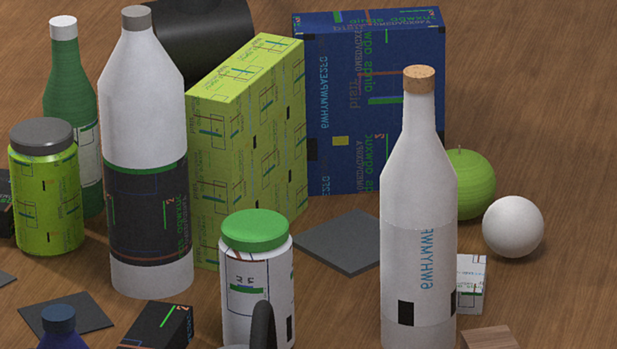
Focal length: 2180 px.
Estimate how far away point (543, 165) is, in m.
2.544
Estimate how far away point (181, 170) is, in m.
2.248
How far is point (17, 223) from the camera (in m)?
2.370
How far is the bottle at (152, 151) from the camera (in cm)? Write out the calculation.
Physical size ≈ 8.6 cm
Edge pixels: (102, 154), (187, 150)
Size in the image = √((187 − 102)² + (154 − 150)²) = 85 px
Depth = focal length × physical size ÷ size in the image = 2180 × 8.6 ÷ 85 = 220.6 cm
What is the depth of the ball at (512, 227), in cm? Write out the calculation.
Physical size ≈ 6.5 cm
Edge pixels: (499, 254), (526, 199)
Size in the image = √((526 − 499)² + (254 − 199)²) = 61 px
Depth = focal length × physical size ÷ size in the image = 2180 × 6.5 ÷ 61 = 232.3 cm
